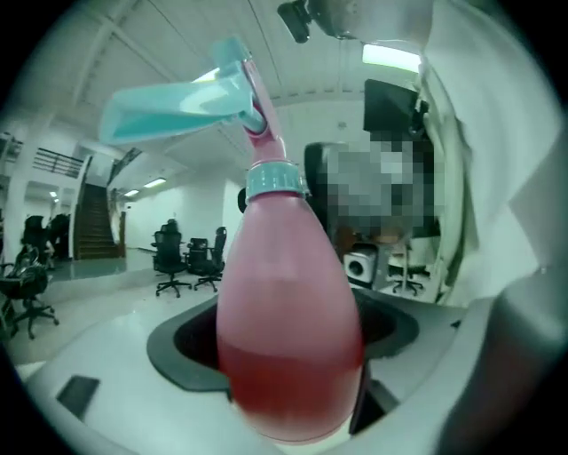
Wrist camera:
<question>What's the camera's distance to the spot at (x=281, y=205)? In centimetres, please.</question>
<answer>It's about 6.6 centimetres away.</answer>
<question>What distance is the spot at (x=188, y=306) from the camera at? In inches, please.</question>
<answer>The depth is 54.4 inches.</answer>
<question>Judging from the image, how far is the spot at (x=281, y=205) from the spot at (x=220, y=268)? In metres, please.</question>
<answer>Roughly 2.621 metres.</answer>
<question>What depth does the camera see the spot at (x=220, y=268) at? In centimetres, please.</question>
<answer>Estimated at 225.5 centimetres.</answer>
